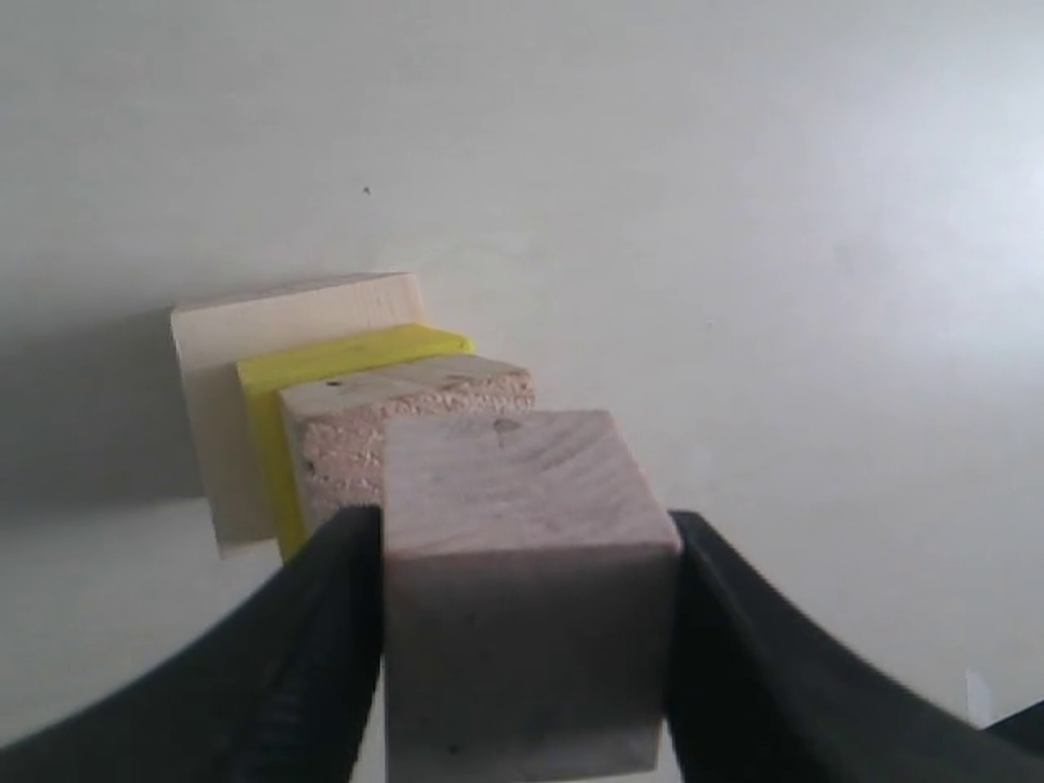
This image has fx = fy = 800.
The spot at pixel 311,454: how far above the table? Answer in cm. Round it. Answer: Approximately 19 centimeters.
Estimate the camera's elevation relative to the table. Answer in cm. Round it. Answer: Approximately 35 centimeters.
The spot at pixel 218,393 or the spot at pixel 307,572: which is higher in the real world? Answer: The spot at pixel 307,572.
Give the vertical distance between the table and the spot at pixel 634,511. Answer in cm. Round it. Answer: Approximately 26 centimeters.
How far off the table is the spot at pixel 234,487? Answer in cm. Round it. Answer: Approximately 8 centimeters.
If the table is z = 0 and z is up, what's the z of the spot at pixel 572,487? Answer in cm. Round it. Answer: Approximately 25 centimeters.
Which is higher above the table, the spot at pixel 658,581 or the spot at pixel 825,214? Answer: The spot at pixel 658,581.
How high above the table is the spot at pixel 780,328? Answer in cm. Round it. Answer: Approximately 0 centimeters.
